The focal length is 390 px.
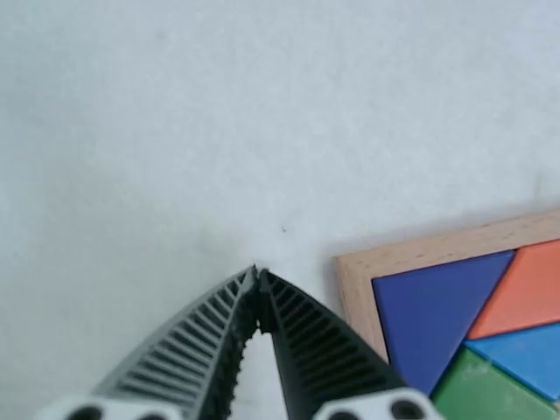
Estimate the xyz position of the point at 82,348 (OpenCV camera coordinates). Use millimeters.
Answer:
(-74, 50, 147)

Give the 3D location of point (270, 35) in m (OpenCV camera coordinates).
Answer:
(-0.004, -0.068, 0.150)

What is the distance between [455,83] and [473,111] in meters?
0.012

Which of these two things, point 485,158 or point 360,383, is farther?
point 485,158

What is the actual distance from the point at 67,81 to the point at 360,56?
4.43 inches

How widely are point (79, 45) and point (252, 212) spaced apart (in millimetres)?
94

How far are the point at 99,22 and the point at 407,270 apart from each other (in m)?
0.149

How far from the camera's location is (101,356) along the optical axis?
0.147 m

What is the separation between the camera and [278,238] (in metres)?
0.146

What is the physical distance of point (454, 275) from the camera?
13.5 cm

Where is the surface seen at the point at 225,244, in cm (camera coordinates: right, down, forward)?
(-2.1, 1.1, 14.7)

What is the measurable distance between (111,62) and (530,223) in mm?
164

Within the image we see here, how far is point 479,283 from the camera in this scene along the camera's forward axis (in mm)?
134

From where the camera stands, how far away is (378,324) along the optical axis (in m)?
0.136

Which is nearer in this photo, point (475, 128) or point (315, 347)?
point (315, 347)

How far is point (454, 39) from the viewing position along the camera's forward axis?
0.145 m

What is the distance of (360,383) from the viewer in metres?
0.080

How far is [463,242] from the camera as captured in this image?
13.8 centimetres

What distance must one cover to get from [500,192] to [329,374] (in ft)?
0.322

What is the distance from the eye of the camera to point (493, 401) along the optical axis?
0.431 ft

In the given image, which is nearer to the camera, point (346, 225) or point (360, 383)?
point (360, 383)
